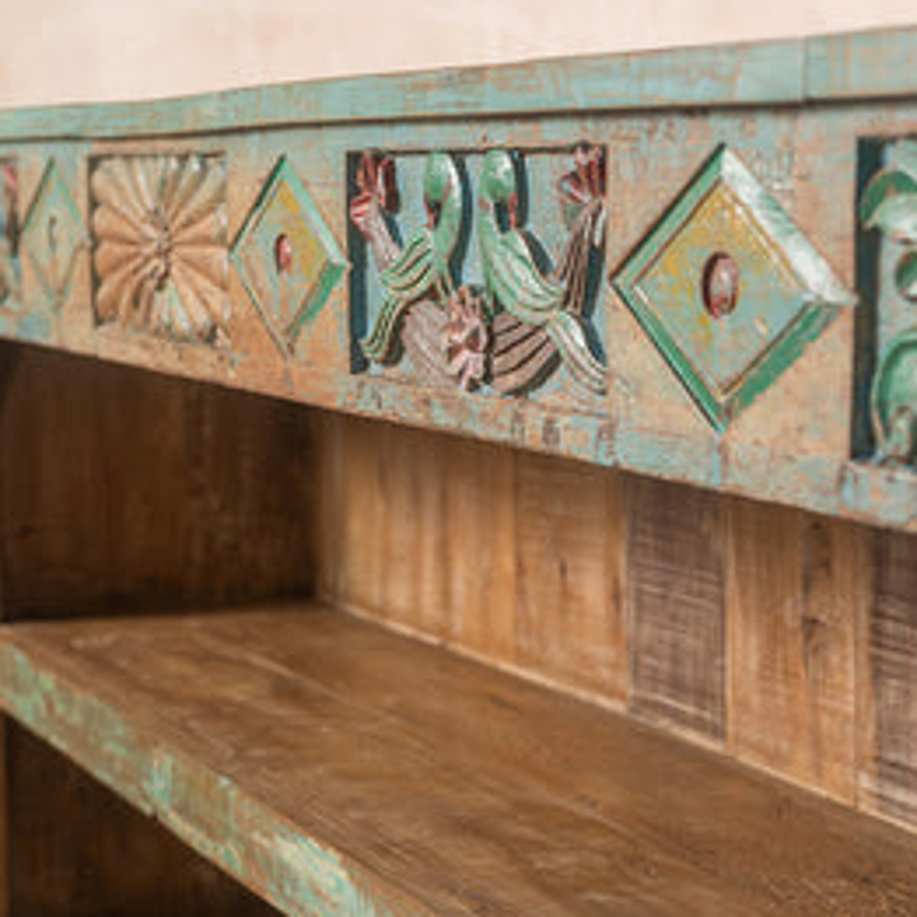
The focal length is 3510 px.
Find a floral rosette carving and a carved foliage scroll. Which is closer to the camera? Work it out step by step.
Floral rosette carving: at (162, 246), depth: about 237.8 cm
Carved foliage scroll: at (481, 267), depth: about 193.3 cm
Comparison: 193.3 < 237.8
Answer: carved foliage scroll
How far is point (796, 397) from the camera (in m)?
1.669
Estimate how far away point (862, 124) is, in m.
1.600
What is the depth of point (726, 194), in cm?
170.2
